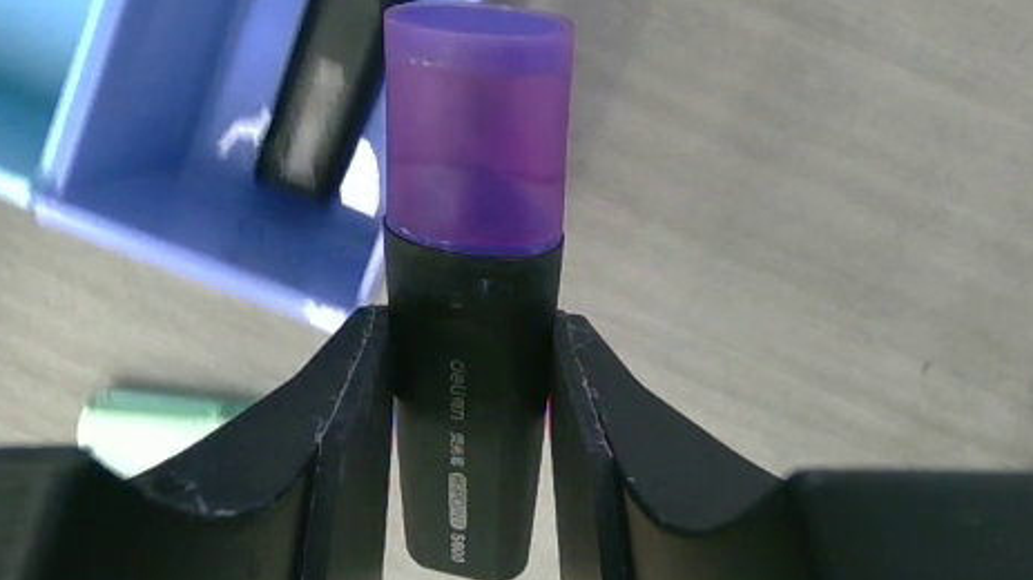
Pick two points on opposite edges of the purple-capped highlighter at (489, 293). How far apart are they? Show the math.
Actual span: about 2.5 cm
Edges: (389, 293), (556, 293)
Span in pixels = 556 - 389 = 167 px
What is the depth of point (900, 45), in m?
0.250
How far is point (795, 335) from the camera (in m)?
0.260
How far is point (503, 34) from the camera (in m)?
0.111
